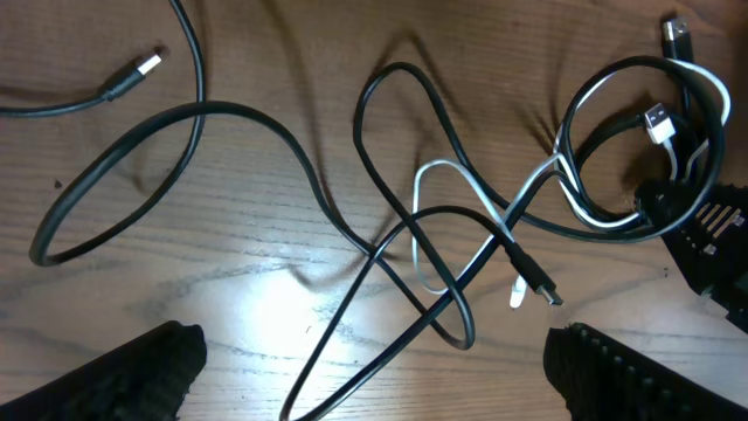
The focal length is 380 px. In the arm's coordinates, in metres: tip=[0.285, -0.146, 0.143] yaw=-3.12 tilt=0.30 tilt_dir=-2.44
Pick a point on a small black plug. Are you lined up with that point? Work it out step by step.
Small black plug: pixel (131, 73)
Where the gripper would land: (319, 200)
Gap right in the picture ≈ -0.094 m
Gap up in the picture ≈ 0.073 m
Picture right, in the arm's axes = (cos(yaw), sin(yaw)) = (cos(-3.12), sin(-3.12)) = (-1.000, -0.022)
Picture up, in the arm's axes = (-sin(yaw), cos(yaw)) = (0.022, -1.000)
Move = gap right * picture right + gap up * picture up = -0.094 * (-1.000, -0.022) + 0.073 * (0.022, -1.000) = (0.096, -0.071) m
New position = tip + move = (0.285, -0.146) + (0.096, -0.071) = (0.381, -0.217) m
Length of the move = sqrt(0.096^2 + (-0.071)^2) = 0.119 m
Lined up (within 0.02 m)? 0.119 >= 0.02, so no
